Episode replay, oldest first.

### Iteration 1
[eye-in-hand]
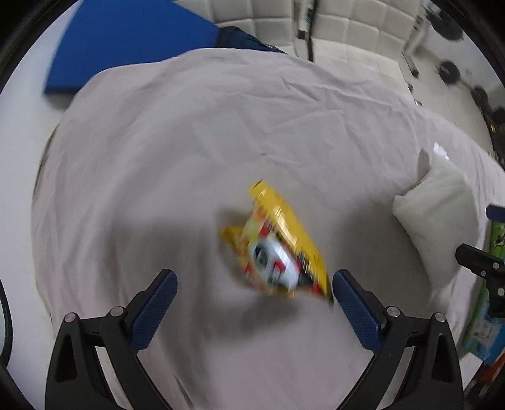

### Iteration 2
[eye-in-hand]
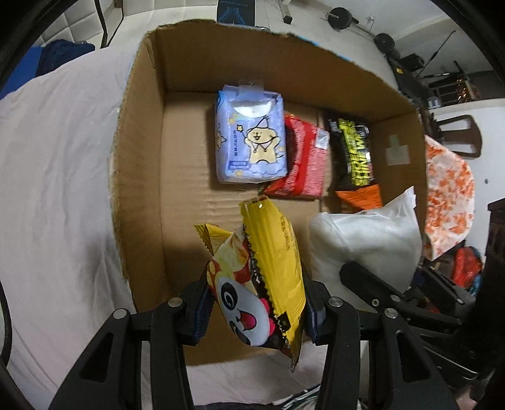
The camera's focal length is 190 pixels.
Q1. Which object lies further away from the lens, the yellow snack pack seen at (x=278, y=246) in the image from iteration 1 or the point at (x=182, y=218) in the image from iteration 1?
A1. the point at (x=182, y=218) in the image from iteration 1

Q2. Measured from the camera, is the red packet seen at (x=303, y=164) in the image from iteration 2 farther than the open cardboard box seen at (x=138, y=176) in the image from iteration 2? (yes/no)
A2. yes

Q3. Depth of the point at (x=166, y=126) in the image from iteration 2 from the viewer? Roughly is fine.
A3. 183 mm

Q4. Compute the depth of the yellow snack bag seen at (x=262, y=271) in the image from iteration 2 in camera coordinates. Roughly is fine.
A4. 67 mm

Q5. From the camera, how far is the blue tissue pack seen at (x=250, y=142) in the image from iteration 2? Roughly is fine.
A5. 183 mm

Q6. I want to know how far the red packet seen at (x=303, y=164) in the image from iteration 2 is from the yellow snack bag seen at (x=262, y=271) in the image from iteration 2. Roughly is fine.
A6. 167 mm

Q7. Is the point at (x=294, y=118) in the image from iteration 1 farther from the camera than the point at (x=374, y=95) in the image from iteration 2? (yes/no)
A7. no

